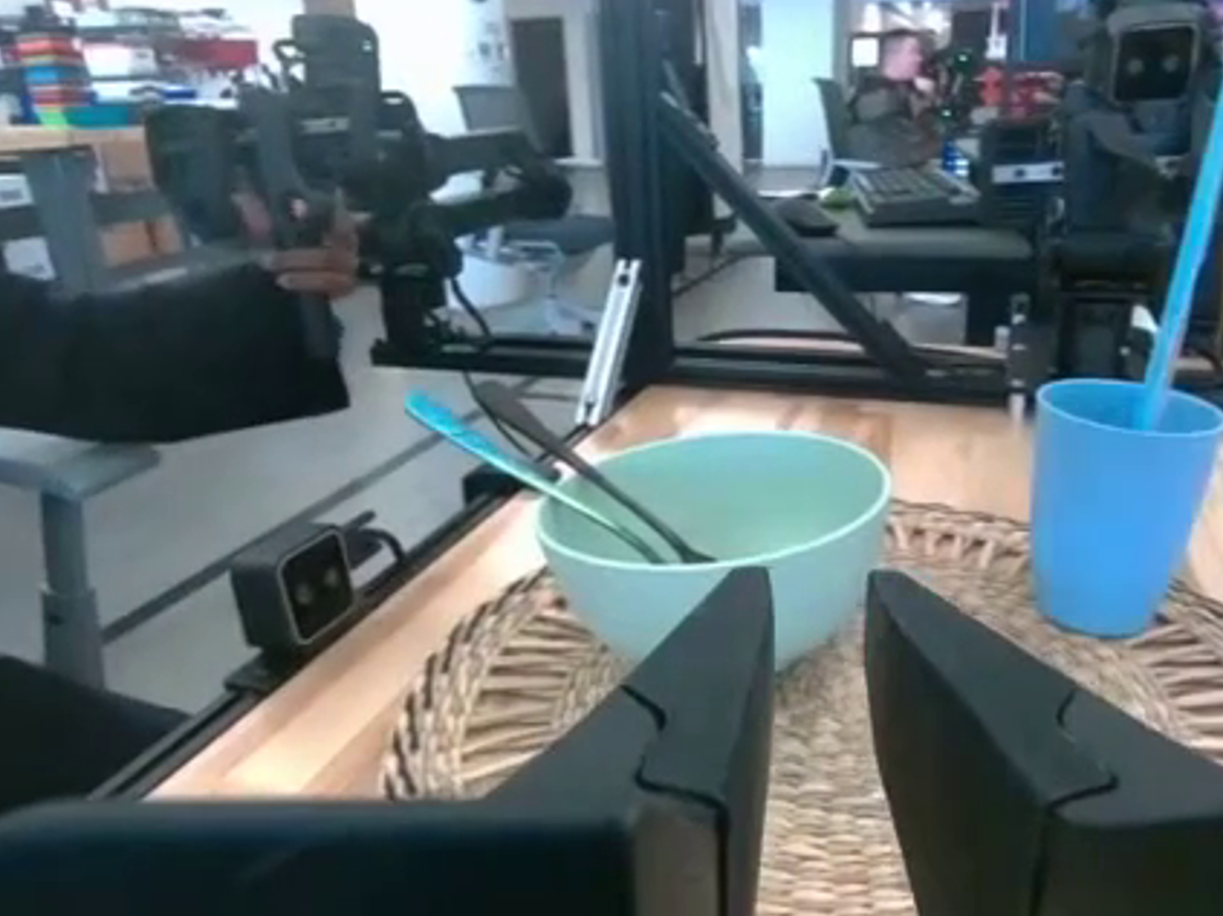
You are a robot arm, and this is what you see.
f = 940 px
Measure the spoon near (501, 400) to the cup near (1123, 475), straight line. 29.0 cm
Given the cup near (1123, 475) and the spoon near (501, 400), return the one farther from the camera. the spoon
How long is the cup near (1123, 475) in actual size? 12.0 cm
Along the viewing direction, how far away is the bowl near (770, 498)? 45.7 cm
